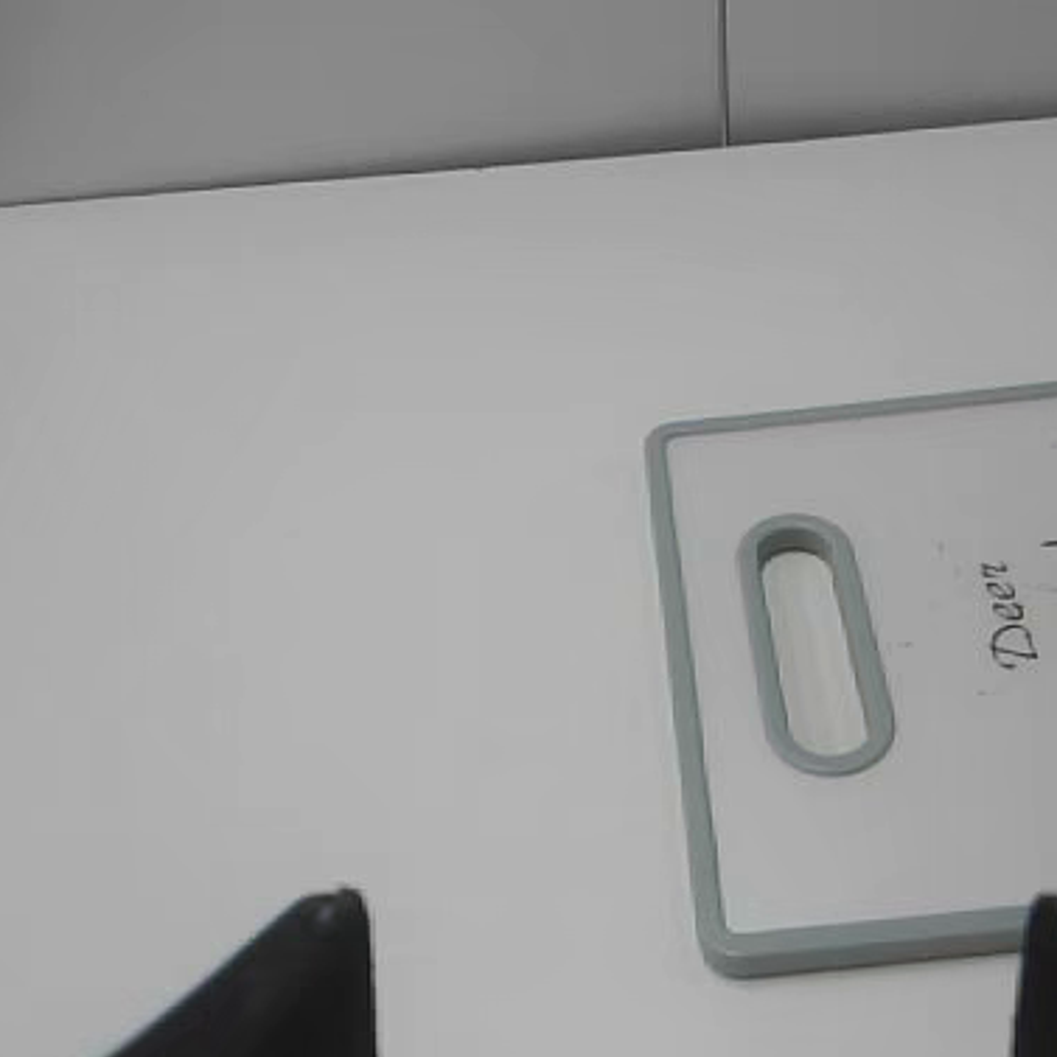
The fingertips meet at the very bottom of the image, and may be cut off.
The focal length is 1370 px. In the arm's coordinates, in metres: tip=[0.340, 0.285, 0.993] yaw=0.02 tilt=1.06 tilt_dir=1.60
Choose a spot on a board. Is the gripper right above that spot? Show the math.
Board: pixel (884, 839)
Going straight down, the gripper lands: below the picture
Gap right in the picture ≈ 0.056 m
Gap up in the picture ≈ 0.161 m
Picture right, in the arm's axes = (cos(yaw), sin(yaw)) = (cos(0.02), sin(0.02)) = (1.000, 0.020)
Picture up, in the arm's axes = (-sin(yaw), cos(yaw)) = (-0.020, 1.000)
Move = gap right · picture right + gap up · picture up = 0.056 · (1.000, 0.020) + 0.161 · (-0.020, 1.000) = (0.053, 0.162) m
Target = tip + move = (0.340, 0.285) + (0.053, 0.162) = (0.393, 0.447) m
Length of the move = √(0.053² + 0.162²) = 0.170 m
Lined up (within 0.02 m)? 0.170 ≥ 0.02, so no
